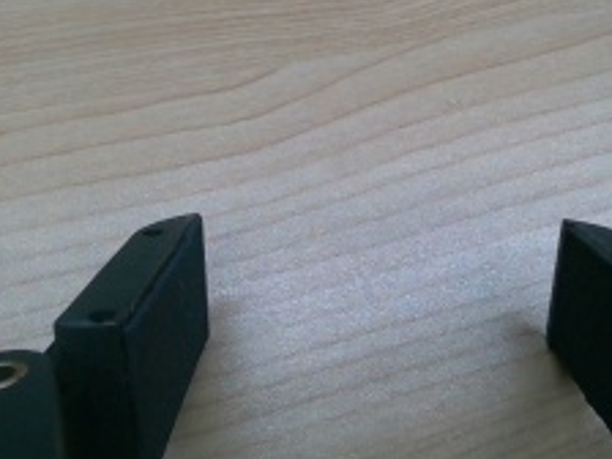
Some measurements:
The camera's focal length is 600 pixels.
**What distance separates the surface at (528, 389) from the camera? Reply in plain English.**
Approximately 4.1 in.

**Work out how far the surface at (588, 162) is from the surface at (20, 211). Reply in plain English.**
The distance is about 4.8 in.

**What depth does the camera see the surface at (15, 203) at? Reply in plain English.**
Somewhere near 4.9 in.

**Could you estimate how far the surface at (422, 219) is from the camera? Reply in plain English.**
I'd estimate 4.8 in.

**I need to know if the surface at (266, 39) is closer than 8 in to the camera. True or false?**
True.

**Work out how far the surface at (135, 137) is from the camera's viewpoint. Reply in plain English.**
The camera is 5.2 in from the surface at (135, 137).

